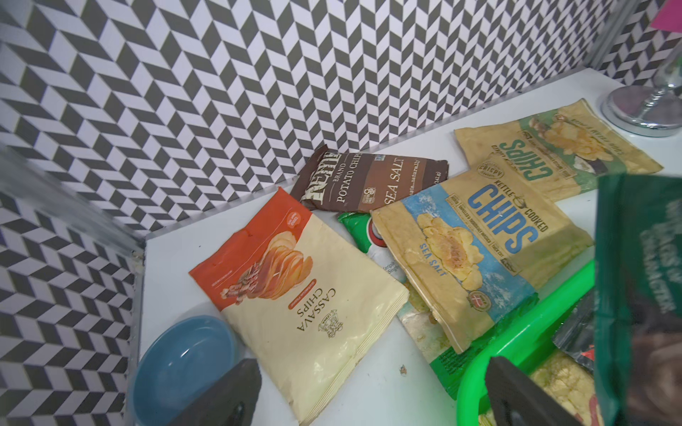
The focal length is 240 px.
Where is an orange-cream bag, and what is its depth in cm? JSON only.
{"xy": [295, 295], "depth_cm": 31.9}
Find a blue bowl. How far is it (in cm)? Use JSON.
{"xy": [184, 359], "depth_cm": 32.2}
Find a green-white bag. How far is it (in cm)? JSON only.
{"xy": [360, 230], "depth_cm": 36.9}
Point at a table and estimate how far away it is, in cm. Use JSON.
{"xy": [169, 280], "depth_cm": 40.3}
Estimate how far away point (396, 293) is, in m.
0.310
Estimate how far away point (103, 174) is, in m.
0.368
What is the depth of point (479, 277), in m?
0.332
